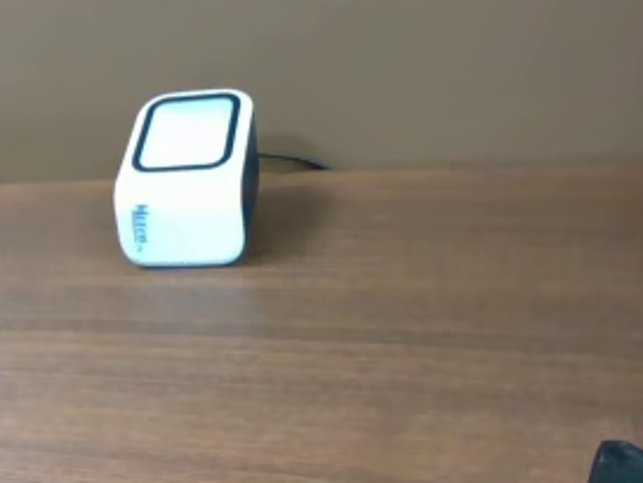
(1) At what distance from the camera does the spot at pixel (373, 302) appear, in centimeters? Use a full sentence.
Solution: The estimated depth of the spot at pixel (373, 302) from the camera is 47.0 cm.
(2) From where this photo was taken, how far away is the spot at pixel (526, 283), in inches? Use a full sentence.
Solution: From where the picture was taken, the spot at pixel (526, 283) is about 18.7 in away.
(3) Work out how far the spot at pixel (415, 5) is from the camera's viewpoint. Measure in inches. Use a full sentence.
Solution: Measured from the camera, the spot at pixel (415, 5) is 22.8 in away.
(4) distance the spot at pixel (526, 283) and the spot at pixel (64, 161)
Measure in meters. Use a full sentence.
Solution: In the real scene, the spot at pixel (526, 283) and the spot at pixel (64, 161) are separated by 0.422 m, point to point.
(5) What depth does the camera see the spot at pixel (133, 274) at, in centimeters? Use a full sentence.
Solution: Along the camera's viewing axis, the spot at pixel (133, 274) is 52.5 cm out.
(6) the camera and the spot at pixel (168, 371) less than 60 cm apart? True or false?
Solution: true
